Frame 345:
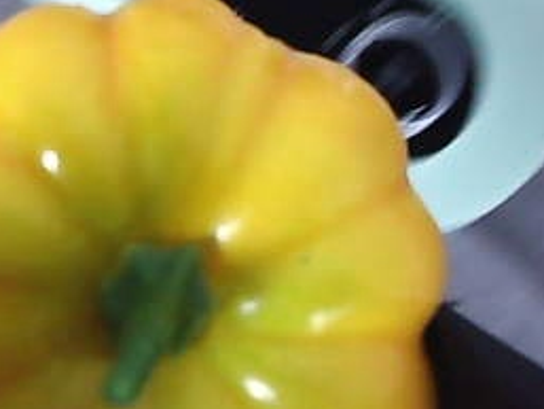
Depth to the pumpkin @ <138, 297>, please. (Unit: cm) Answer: About 10.1 centimeters
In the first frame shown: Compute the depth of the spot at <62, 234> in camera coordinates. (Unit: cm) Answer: About 10.1 centimeters
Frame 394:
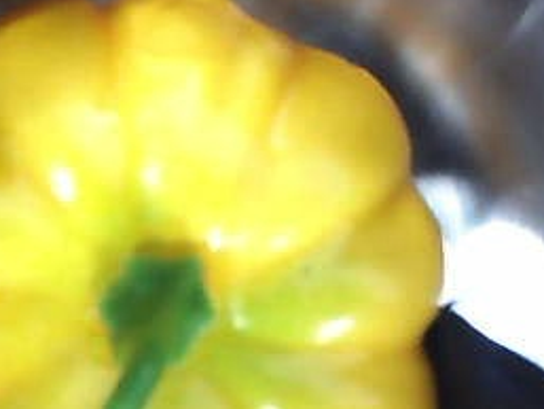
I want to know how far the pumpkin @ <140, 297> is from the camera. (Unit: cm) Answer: About 9.9 centimeters
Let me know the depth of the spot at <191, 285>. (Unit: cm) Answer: About 10.0 centimeters
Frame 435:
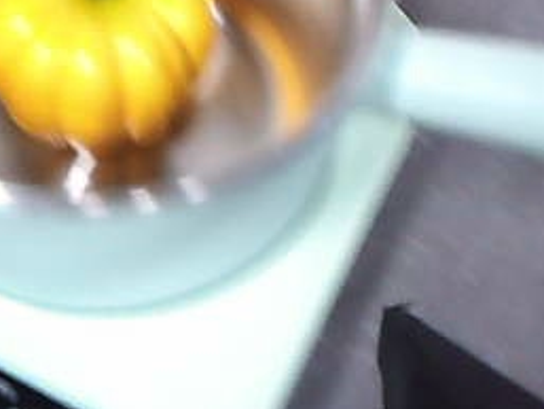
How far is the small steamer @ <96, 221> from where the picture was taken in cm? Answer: About 22.8 centimeters
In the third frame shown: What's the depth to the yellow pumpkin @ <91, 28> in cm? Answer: About 28.2 centimeters
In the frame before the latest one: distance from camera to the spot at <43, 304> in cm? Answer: About 10.1 centimeters
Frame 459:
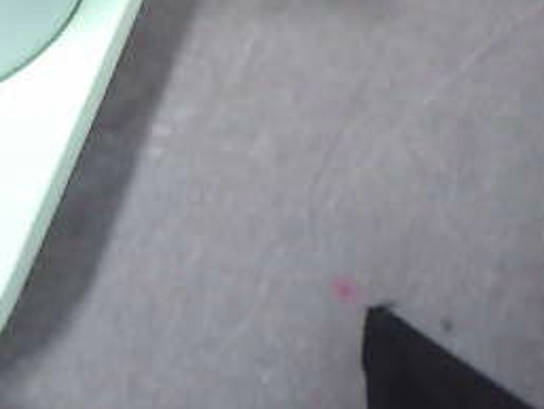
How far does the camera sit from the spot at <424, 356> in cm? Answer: About 11.1 centimeters
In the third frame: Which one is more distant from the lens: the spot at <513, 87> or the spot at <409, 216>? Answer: The spot at <409, 216>
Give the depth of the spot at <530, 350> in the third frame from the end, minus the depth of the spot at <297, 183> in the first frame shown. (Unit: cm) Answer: 5.3 centimeters
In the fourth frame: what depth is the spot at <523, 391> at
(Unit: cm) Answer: About 35.9 centimeters
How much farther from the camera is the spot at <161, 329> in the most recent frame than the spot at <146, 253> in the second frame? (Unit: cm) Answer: 25.0 centimeters
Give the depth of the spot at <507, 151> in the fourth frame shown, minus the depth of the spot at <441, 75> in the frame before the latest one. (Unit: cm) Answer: 13.5 centimeters
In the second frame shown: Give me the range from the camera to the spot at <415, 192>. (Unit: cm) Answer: About 11.5 centimeters
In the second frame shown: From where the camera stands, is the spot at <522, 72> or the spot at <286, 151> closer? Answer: The spot at <286, 151>
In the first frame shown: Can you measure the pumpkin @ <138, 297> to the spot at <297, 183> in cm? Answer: About 2.2 centimeters
